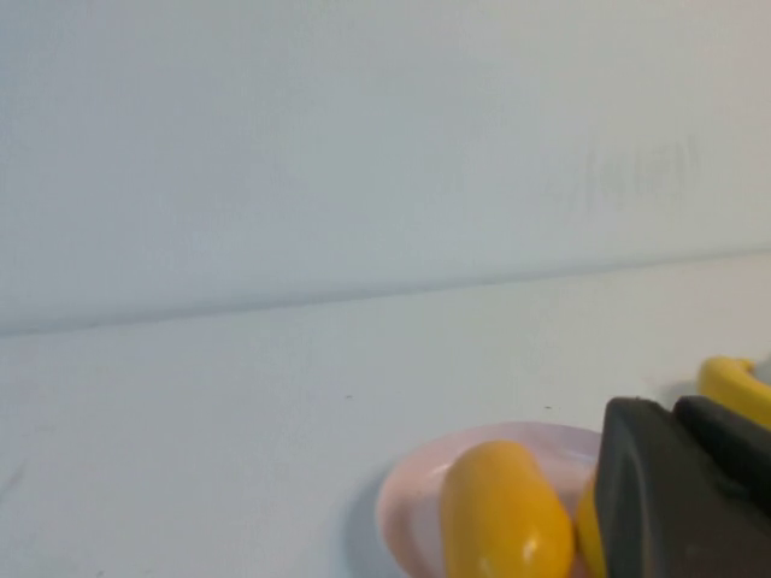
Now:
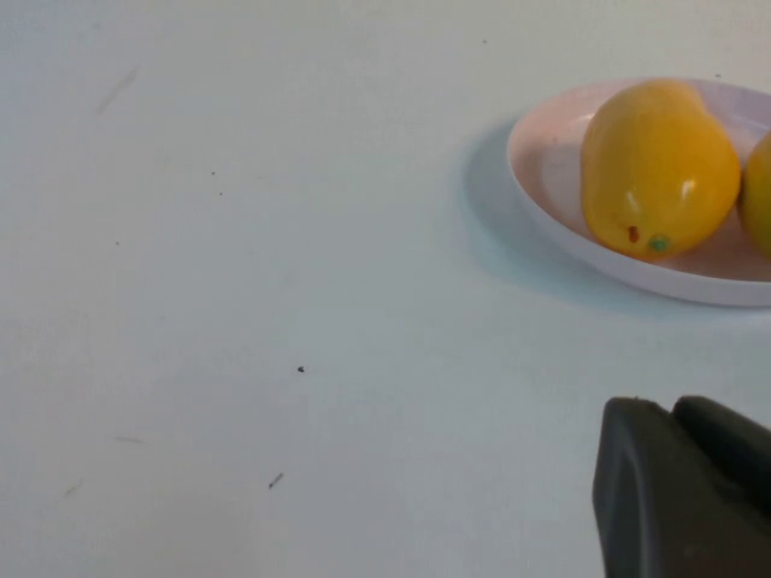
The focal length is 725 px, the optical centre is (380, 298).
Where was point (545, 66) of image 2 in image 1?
[403, 415]
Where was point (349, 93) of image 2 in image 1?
[230, 465]
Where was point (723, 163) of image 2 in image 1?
[553, 521]
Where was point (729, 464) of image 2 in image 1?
on the gripper
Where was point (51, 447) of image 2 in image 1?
out of view
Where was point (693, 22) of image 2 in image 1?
[521, 358]
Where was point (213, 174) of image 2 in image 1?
out of view
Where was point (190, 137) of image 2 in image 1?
[75, 537]
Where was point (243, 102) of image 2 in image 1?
[128, 490]
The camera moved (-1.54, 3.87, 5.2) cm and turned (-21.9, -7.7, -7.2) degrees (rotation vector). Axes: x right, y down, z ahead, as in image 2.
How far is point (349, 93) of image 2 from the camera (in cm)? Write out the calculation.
Match in image 1: (230, 465)
Lens distortion: small
Without the rotation = (230, 465) rotated by (21.9, 7.7, 7.2) degrees = (329, 170)
Disparity in y = 170 - 93 = 77 px
Pixels from centre = 170 - 298 = -128 px
Depth = (focal length * move down - pixels from centre * move ahead) / disparity = (725 * 3.87 - (-128) * 5.2) / 77 = (2805.75 - (-665.6)) / 77 = 3471.35 / 77 = 45.1 cm
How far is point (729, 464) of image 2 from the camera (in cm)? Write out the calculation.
Match in image 1: it moves with the camera, so can't triangulate
Depth by eye: about 8.9 cm
